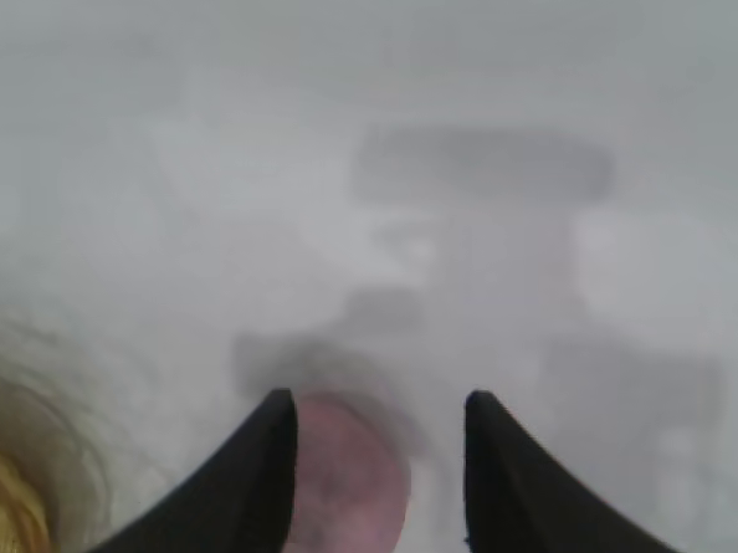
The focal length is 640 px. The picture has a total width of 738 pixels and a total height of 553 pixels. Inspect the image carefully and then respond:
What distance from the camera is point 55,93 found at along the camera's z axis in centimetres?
25.6

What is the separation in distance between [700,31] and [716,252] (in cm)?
7.5

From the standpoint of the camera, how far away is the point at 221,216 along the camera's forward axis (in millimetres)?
245

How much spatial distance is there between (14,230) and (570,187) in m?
0.215

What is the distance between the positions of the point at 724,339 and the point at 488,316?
0.078 m

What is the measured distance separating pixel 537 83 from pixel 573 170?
0.033 m

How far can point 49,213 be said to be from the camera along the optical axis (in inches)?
10.10

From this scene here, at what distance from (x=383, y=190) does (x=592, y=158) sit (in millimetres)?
74

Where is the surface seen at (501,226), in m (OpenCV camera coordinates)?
(0.047, -0.018, 0.226)

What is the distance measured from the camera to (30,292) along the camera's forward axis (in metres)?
0.257

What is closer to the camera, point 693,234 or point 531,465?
point 531,465

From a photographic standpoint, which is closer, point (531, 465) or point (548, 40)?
point (531, 465)

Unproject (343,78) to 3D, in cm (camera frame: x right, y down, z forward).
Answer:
(-0.9, -7.3, 23.6)

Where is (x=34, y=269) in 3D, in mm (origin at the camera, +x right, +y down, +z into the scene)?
(-132, -3, 257)

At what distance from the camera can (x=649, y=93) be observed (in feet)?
0.711

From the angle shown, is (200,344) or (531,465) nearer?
(531,465)

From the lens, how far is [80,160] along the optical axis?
254 mm

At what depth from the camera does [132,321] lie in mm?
251

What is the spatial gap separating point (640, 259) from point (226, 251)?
0.150 m

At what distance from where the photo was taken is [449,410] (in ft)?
0.756

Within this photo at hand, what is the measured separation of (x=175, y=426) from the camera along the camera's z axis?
9.83 inches
